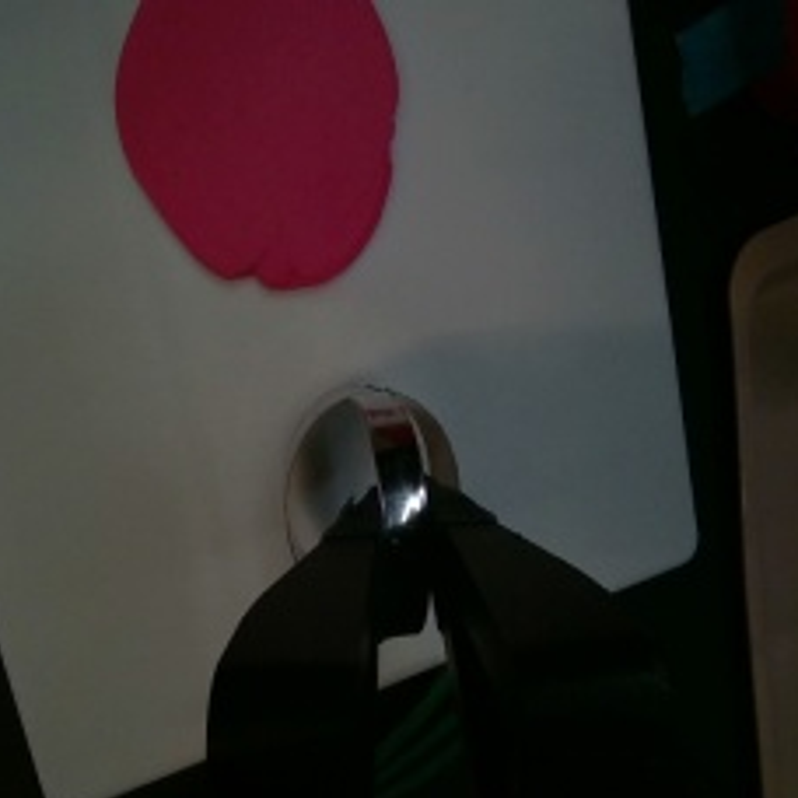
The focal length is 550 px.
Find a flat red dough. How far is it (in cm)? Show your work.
Location: (260, 138)
Opposite edges: (124, 145), (390, 145)
Size in pixels = 390 − 124 = 266 px
True size ≈ 9.3 cm
Depth = focal length × true size ÷ size in pixels = 550 × 9.3 ÷ 266 = 19.2 cm
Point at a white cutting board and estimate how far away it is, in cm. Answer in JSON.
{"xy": [138, 530], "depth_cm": 19.8}
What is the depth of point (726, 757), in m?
0.24
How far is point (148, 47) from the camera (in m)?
0.19
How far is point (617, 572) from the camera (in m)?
0.22
